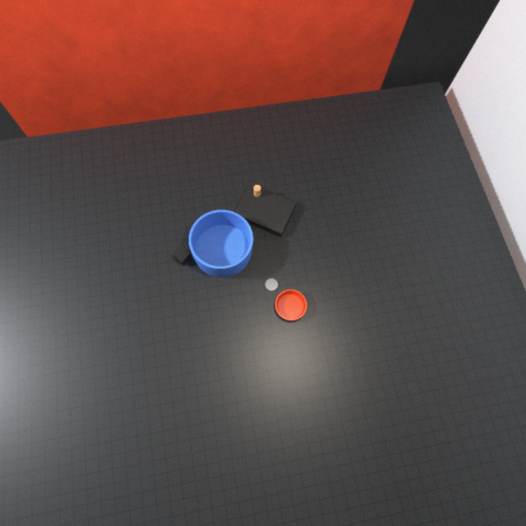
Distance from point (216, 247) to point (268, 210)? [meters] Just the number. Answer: 0.126
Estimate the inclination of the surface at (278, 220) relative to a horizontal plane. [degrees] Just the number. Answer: 0
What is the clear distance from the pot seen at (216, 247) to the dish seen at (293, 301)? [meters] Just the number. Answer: 0.085
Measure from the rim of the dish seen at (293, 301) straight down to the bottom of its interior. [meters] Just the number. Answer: 0.012
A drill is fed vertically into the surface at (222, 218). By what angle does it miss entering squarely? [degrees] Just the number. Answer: 88
